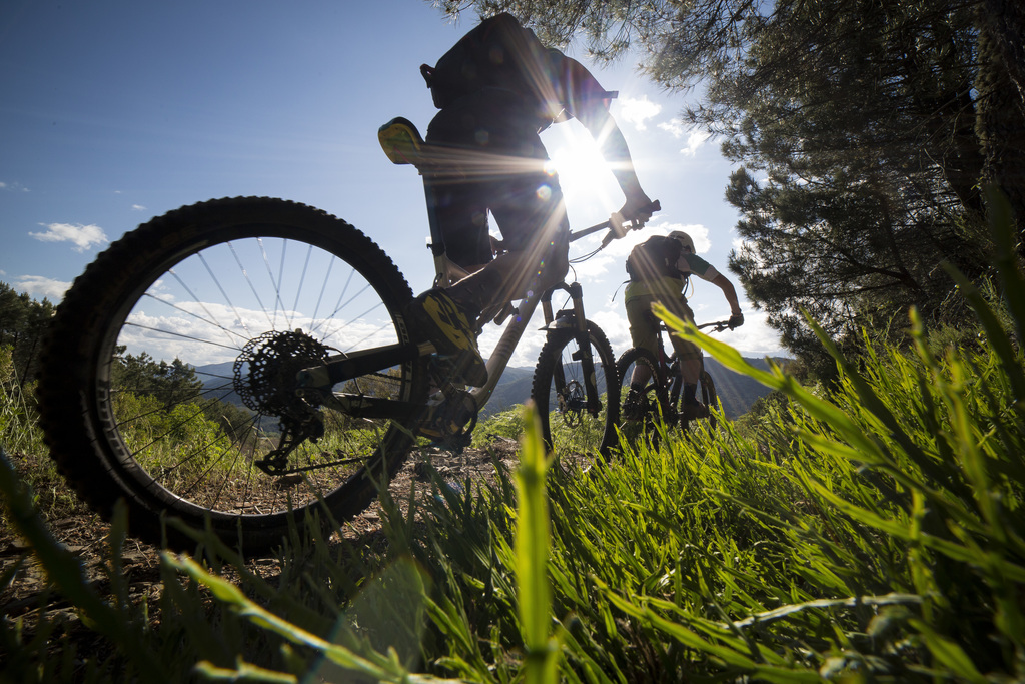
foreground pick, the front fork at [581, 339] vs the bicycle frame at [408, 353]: The bicycle frame.
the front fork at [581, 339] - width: 0.6 ft.
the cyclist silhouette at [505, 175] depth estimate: 6.3 ft.
